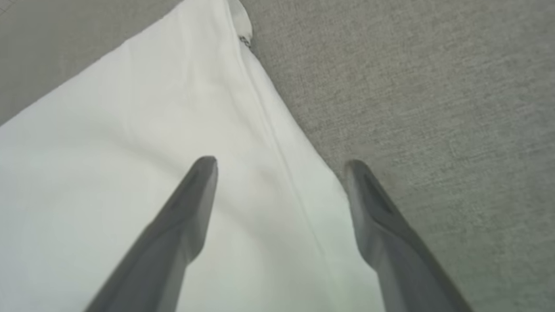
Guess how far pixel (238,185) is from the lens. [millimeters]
Approximately 138 mm
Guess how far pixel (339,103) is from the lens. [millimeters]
Approximately 136 mm
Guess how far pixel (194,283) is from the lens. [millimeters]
Approximately 138 mm
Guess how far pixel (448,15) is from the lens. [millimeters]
Approximately 126 mm
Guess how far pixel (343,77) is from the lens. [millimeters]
Approximately 137 mm
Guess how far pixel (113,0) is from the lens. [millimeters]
Approximately 225 mm
